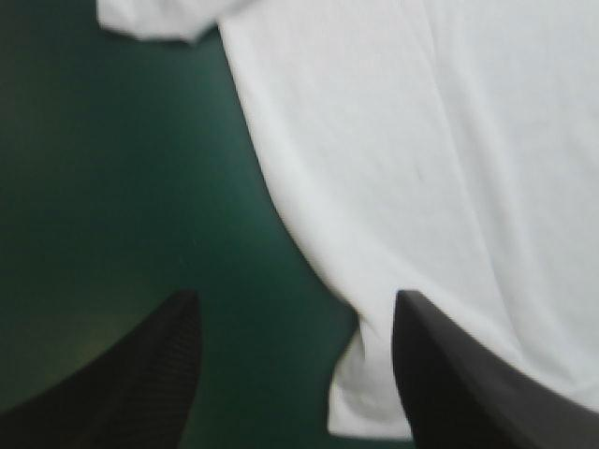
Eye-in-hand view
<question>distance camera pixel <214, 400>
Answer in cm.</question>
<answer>About 26.6 centimetres.</answer>
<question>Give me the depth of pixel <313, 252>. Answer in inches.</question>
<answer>Pixel <313, 252> sits about 10.7 inches away.</answer>
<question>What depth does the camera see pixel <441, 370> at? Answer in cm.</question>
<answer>Roughly 8.6 centimetres from the viewpoint.</answer>
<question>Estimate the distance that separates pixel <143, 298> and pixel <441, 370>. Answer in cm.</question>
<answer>It comes to 22.1 centimetres.</answer>
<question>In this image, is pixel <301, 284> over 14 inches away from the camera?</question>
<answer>nope</answer>
